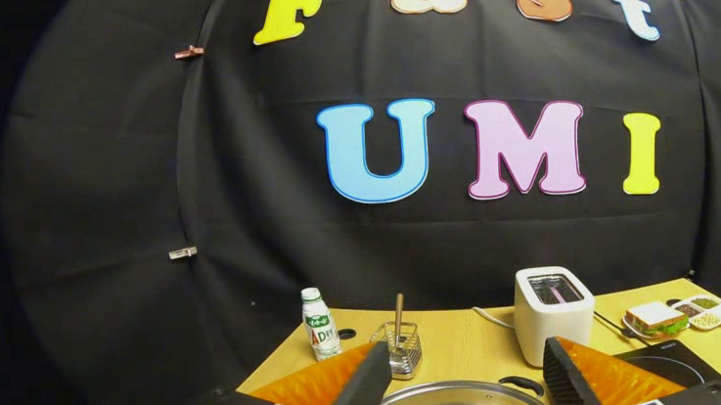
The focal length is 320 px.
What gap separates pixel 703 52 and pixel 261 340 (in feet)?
6.615

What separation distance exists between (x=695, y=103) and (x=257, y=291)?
1728 mm

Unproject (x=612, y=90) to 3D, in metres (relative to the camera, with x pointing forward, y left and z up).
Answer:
(0.676, -0.747, 0.414)

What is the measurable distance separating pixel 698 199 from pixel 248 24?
70.96 inches

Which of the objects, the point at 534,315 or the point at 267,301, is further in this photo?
the point at 267,301

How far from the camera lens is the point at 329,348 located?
1.926 ft

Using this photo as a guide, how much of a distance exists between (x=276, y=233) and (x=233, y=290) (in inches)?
11.31

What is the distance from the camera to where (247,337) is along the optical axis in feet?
3.132

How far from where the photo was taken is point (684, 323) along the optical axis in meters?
0.325

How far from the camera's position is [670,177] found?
0.636m

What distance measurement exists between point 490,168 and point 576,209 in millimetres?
298

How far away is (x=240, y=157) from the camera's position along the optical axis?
973 mm

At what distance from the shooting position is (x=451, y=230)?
858mm

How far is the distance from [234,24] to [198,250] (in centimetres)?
92.6

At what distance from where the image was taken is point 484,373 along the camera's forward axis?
1.607ft

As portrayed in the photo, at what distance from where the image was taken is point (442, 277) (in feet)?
2.848

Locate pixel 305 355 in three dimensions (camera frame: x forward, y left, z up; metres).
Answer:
(0.646, 0.155, -0.392)

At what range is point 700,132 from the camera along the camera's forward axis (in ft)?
1.894

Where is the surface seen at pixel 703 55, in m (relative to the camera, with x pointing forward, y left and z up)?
(0.479, -1.174, 0.661)

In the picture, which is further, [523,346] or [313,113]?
[313,113]
